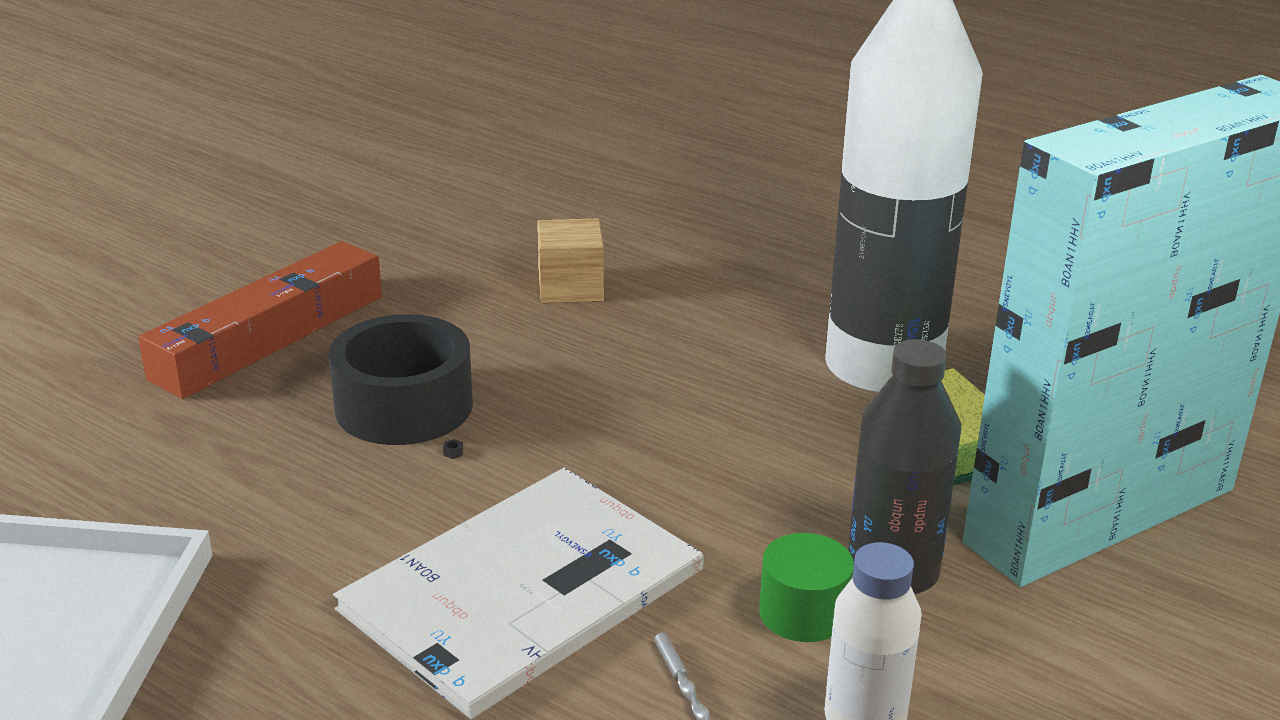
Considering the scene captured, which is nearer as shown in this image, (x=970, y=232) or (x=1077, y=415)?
(x=1077, y=415)

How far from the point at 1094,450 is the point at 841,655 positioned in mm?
219

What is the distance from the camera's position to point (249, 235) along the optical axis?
1.321 m

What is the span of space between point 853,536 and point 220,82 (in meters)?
0.990

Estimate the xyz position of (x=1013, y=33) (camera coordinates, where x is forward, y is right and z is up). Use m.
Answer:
(1.785, 0.436, 0.381)

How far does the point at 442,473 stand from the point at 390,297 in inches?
9.86

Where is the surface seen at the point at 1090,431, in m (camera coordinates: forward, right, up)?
(0.893, 0.263, -0.042)

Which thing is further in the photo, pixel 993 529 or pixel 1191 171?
pixel 993 529

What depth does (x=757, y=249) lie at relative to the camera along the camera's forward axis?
1.309 meters

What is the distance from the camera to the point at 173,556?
3.091ft

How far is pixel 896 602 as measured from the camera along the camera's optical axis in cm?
77.9

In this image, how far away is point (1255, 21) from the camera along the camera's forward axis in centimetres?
183.1

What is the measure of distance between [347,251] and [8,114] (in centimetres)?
54.6

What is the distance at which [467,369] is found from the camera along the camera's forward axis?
3.501 feet

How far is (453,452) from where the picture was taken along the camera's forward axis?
1036 millimetres

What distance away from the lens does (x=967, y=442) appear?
3.303 feet
